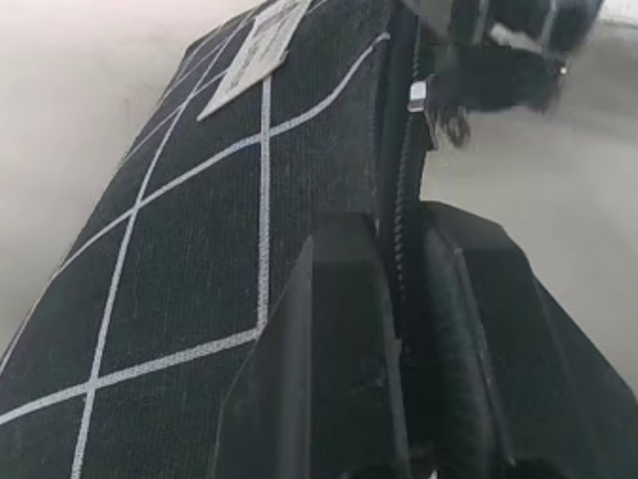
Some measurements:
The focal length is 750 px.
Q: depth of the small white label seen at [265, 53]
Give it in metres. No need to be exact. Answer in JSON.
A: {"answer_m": 0.18}
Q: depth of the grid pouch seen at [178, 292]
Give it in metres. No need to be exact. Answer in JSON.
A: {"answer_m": 0.13}
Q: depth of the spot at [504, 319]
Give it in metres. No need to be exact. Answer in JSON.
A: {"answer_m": 0.07}
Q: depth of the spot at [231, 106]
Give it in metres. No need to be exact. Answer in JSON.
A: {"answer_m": 0.17}
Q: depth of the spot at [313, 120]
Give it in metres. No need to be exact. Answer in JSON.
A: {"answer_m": 0.14}
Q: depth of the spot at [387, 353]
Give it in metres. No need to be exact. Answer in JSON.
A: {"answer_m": 0.06}
